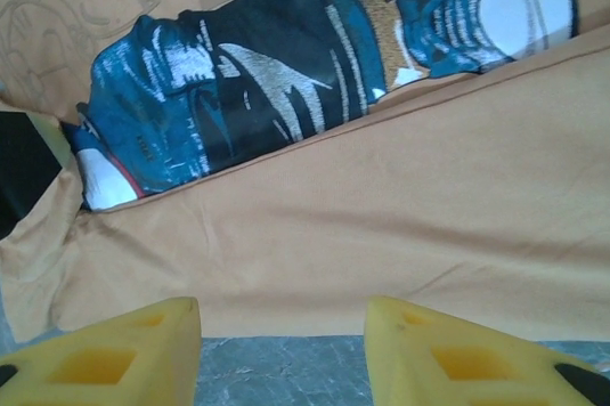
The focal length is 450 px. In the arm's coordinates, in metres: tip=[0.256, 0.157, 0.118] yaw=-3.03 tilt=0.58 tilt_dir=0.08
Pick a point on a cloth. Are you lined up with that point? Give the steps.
Cloth: at (477, 201)
Spot straight below the gripper: (430, 145)
Gap right in the picture: about 0.020 m
Gap up in the picture: about -0.019 m
Picture right, in the arm's axes = (cos(yaw), sin(yaw)) = (cos(-3.03), sin(-3.03)) = (-0.994, -0.111)
Picture up, in the arm's axes = (-sin(yaw), cos(yaw)) = (0.111, -0.994)
Move = gap right * picture right + gap up * picture up = 0.020 * (-0.994, -0.111) + (-0.019) * (0.111, -0.994) = (-0.022, 0.017) m
Target = tip + move = (0.256, 0.157) + (-0.022, 0.017) = (0.234, 0.174) m
Distance to move = sqrt((-0.022)^2 + 0.017^2) = 0.028 m
Lined up (within 0.02 m)? 0.028 >= 0.02, so no
